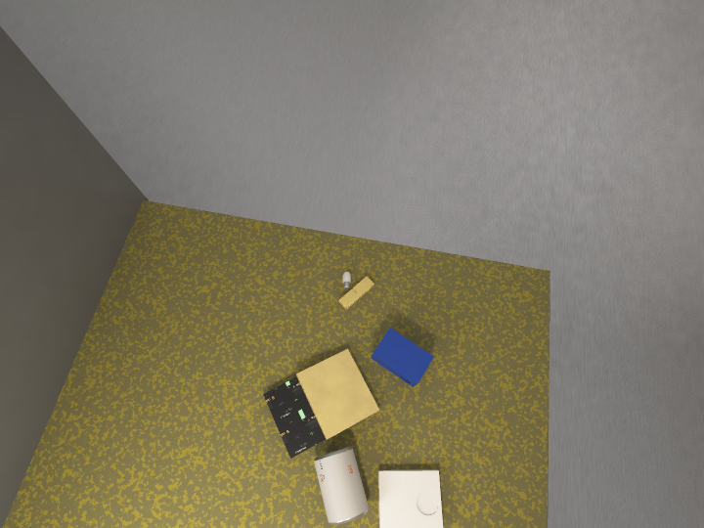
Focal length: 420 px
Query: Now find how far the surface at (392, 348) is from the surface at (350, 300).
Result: 6 inches
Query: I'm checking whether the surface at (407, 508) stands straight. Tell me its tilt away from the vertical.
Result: 90°
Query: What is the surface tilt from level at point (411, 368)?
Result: 0°
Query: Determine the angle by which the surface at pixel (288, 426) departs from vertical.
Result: 90°
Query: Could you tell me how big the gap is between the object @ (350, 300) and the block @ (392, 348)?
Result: 4 inches
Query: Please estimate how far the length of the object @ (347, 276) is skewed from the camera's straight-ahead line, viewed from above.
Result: 1°
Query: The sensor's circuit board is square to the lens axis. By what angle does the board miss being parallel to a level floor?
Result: 22°
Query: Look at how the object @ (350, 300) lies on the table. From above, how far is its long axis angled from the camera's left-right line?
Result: 42°
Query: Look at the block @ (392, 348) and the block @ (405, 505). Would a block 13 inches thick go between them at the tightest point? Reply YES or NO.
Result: NO
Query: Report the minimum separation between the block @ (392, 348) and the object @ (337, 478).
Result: 6 inches
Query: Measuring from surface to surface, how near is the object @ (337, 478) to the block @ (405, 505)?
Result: 1 inch
